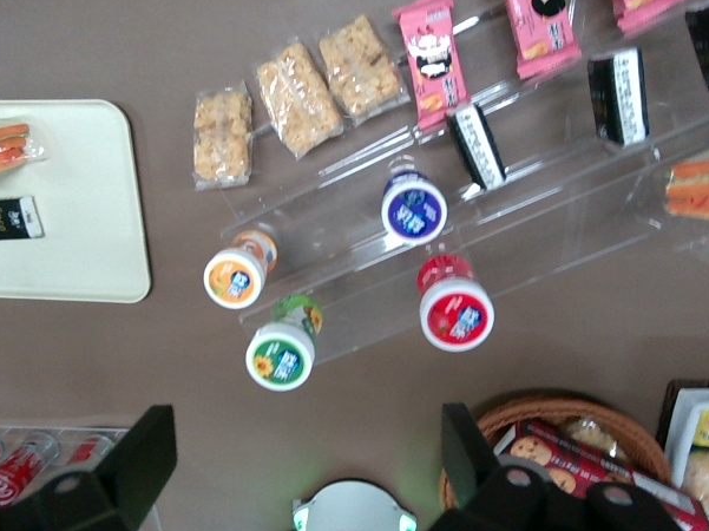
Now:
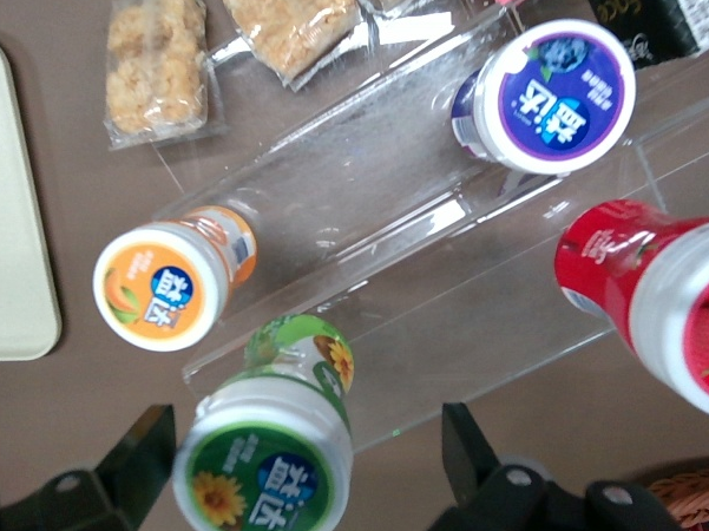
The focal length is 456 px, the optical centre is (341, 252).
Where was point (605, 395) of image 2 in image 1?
[483, 347]
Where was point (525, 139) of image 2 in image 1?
[398, 230]
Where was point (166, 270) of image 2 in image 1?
[238, 272]
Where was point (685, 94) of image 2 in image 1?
[536, 174]
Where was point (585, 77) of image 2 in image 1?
[424, 207]
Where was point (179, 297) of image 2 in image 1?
[243, 285]
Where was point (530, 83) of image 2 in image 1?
[401, 205]
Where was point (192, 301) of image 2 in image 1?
[249, 287]
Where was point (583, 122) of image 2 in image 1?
[423, 225]
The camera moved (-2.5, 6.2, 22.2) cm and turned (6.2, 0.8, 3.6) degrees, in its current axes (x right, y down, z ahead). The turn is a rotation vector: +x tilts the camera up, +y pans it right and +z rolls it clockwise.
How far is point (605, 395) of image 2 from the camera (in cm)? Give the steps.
In image 1: (483, 347)
Lens distortion: small
With the camera's turn undone = (483, 347) rotated by (-6.2, -0.8, -3.6) degrees = (487, 390)
Shift in x = 487 - 605 = -118 px
Pixels from centre = 487 - 341 = 146 px
Depth = (focal length * move right - pixels from centre * move ahead) / shift = (456 * (-2.5) - 146 * 22.2) / (-118) = (-1140 - 3241.2) / (-118) = -4381.2 / (-118) = 37.1 cm
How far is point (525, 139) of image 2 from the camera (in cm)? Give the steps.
In image 1: (398, 230)
Lens distortion: small
With the camera's turn undone = (398, 230) rotated by (-6.2, -0.8, -3.6) degrees = (392, 276)
Shift in y = 276 - 139 = 137 px
Pixels from centre = 276 - 252 = 24 px
Depth = (focal length * move down - pixels from centre * move ahead) / shift = (456 * 6.2 - 24 * 22.2) / 137 = (2827.2 - 532.8) / 137 = 2294.4 / 137 = 16.7 cm
